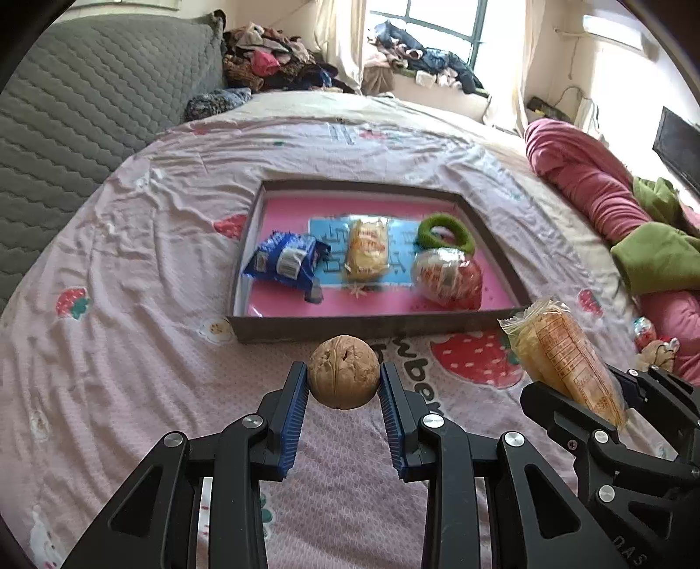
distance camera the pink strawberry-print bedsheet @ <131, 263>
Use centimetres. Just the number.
25.5
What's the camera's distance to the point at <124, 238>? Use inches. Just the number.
11.0
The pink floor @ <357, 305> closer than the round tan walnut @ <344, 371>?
Nope.
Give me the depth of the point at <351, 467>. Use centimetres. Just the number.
16.3
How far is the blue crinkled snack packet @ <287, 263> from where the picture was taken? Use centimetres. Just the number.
24.4
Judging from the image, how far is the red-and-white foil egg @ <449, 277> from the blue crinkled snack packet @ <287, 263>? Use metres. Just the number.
0.148
